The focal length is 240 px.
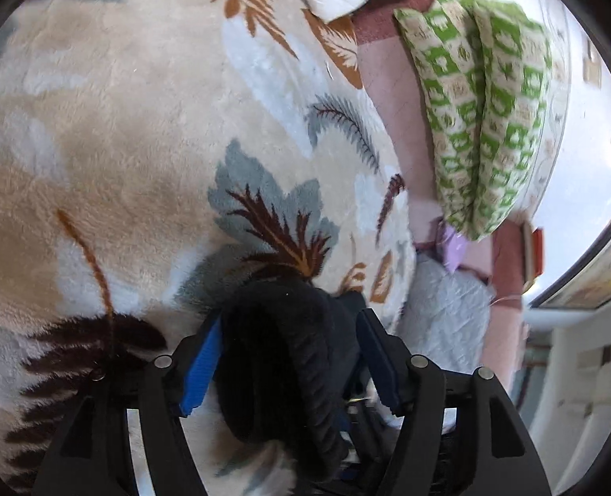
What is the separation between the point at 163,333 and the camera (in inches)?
3.42

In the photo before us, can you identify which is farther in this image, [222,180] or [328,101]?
[328,101]

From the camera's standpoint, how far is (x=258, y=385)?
10.0cm

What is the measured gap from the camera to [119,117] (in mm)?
60

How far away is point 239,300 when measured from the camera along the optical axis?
108mm

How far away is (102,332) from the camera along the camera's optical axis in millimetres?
61

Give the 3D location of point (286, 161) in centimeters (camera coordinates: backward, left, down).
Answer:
(-15.8, 1.3, -5.9)

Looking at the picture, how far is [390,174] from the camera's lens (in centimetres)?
44.5

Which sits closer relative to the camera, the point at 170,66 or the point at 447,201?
the point at 170,66

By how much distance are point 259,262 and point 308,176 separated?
0.267 feet

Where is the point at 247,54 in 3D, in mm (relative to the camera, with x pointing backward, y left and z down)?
(-110, 33, -118)

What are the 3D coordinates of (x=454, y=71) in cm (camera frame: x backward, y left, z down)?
(-21.1, -20.0, -23.0)

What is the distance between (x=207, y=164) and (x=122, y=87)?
56 mm

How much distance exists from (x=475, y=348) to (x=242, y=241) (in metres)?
0.890

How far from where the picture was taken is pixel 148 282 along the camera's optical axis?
3.19 inches

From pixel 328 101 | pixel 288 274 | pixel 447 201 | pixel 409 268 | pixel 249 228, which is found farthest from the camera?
pixel 409 268

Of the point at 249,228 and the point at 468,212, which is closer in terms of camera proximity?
the point at 249,228

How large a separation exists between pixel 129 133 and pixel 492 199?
1.567 ft

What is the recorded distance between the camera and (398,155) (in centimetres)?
43.7

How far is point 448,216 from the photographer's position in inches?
18.47

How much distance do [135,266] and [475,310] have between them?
93.4 cm

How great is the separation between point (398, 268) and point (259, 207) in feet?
1.683

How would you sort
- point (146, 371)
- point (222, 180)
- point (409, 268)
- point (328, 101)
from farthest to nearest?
point (409, 268), point (328, 101), point (222, 180), point (146, 371)
